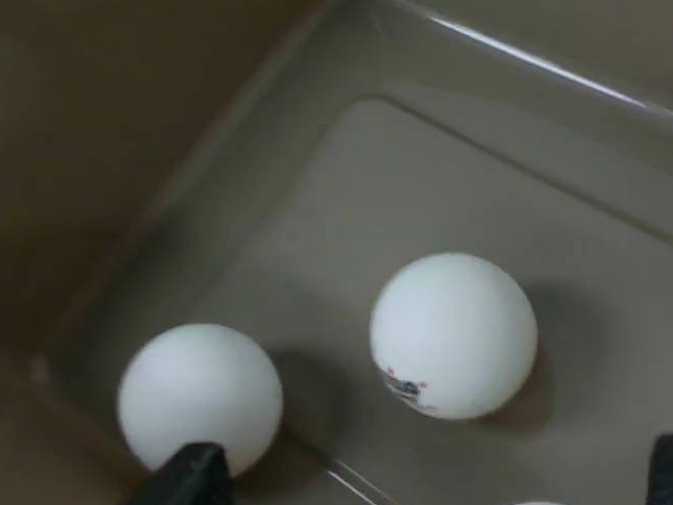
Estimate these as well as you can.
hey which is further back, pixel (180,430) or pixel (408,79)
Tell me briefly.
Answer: Pixel (408,79) is farther.
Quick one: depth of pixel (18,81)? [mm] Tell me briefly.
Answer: Maybe 255 mm.
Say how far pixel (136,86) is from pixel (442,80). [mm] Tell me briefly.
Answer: approx 91 mm
